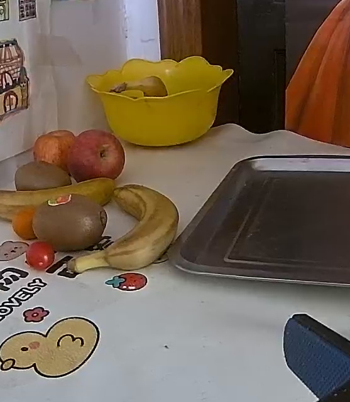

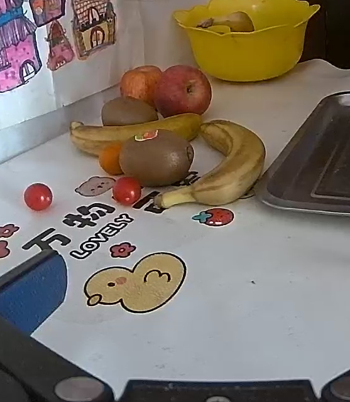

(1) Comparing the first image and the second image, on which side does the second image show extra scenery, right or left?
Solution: left
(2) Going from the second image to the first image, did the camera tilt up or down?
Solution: up
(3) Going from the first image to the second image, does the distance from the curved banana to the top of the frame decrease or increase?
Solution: decrease
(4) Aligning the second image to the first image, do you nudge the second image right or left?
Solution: left
